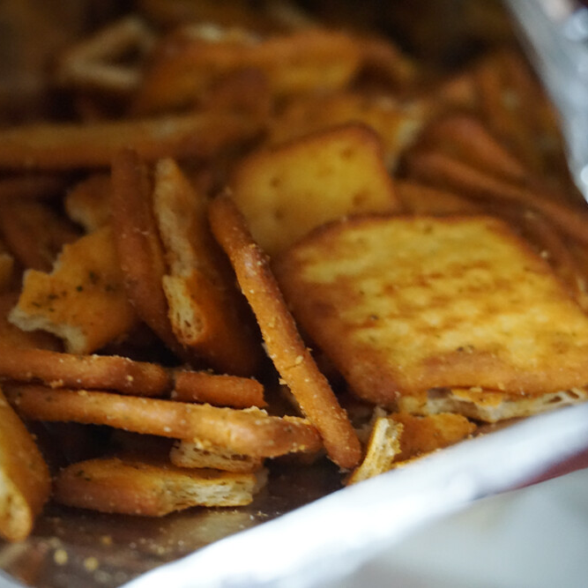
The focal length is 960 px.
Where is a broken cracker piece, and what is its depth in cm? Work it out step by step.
Location: (152, 487)
Endpoints: (56, 486), (261, 487)
Size in the image = √((261 - 56)² + (487 - 486)²) = 205 px
Real size ≈ 2.5 cm
Depth = focal length · real size / size in the image = 960 · 2.5 / 205 = 11.7 cm
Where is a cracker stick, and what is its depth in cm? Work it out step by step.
Location: (172, 420)
Endpoints: (11, 396), (317, 441)
Size in the image = √((317 - 11)² + (441 - 396)²) = 309 px
Real size ≈ 3.8 cm
Depth = focal length · real size / size in the image = 960 · 3.8 / 309 = 11.8 cm
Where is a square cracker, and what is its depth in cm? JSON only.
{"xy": [439, 308], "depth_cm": 14.0}
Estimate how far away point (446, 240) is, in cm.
15.0
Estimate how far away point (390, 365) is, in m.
0.133
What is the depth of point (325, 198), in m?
0.162
